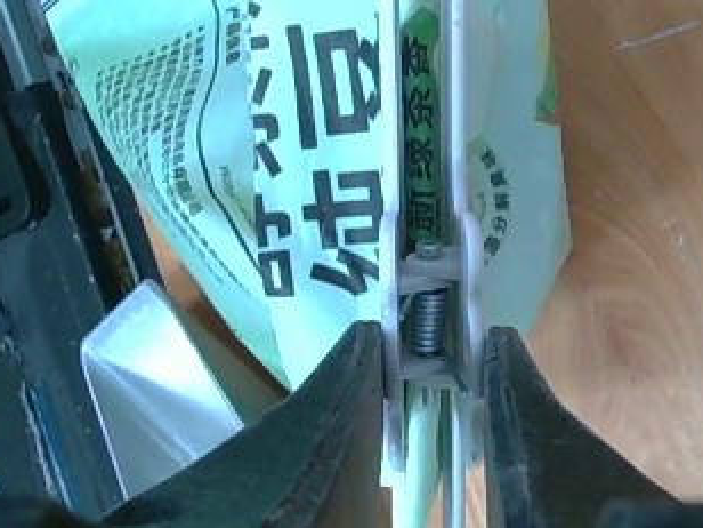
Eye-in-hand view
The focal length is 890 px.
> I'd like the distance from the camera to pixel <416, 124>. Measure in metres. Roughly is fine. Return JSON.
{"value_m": 0.15}
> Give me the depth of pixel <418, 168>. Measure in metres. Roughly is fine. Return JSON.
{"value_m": 0.16}
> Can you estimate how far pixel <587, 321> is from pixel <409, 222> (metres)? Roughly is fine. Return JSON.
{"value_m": 0.11}
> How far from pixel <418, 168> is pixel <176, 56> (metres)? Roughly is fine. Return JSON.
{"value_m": 0.09}
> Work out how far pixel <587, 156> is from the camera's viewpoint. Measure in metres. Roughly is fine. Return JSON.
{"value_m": 0.24}
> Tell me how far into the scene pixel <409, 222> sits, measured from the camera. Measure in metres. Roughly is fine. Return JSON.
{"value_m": 0.16}
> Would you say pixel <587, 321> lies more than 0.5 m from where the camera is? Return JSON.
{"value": false}
